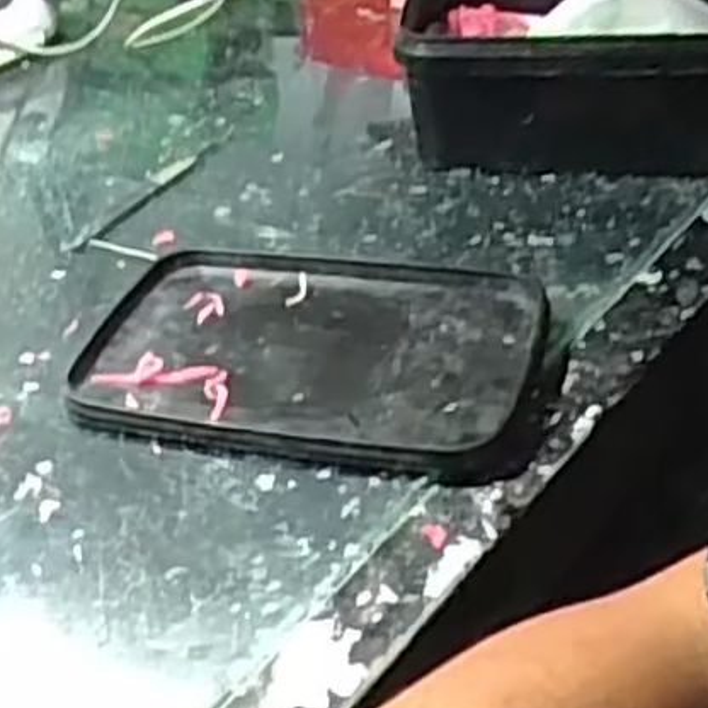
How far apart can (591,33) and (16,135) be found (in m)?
0.405

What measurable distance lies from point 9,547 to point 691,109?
1.137 feet

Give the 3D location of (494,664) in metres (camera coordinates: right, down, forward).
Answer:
(0.036, 0.079, 0.300)

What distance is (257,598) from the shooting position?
378 millimetres

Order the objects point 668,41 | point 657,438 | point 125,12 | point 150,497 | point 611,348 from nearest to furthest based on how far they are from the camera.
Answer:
point 150,497, point 611,348, point 668,41, point 657,438, point 125,12

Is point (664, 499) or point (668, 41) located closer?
point (668, 41)

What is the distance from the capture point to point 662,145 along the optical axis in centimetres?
55.3

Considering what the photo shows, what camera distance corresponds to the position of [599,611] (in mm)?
316

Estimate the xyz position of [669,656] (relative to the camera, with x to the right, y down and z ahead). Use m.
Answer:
(0.077, 0.074, 0.290)

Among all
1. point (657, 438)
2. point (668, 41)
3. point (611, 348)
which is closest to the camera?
point (611, 348)

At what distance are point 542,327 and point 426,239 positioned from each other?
0.097 meters

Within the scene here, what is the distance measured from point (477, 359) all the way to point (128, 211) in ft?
0.724

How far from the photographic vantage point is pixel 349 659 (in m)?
0.356

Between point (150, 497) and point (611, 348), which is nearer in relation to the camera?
point (150, 497)

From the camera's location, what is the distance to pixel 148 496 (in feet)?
1.380

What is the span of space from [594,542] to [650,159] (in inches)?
7.17

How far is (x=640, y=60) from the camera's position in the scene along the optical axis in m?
0.526

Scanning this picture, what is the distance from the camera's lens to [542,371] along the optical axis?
0.450 meters

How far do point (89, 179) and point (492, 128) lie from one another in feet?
0.724

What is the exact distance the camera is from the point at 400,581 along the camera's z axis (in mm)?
379

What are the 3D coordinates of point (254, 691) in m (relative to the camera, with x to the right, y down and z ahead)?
(-0.030, 0.101, 0.351)

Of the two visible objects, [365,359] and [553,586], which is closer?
[365,359]

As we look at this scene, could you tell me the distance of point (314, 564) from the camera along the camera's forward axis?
38.8 centimetres
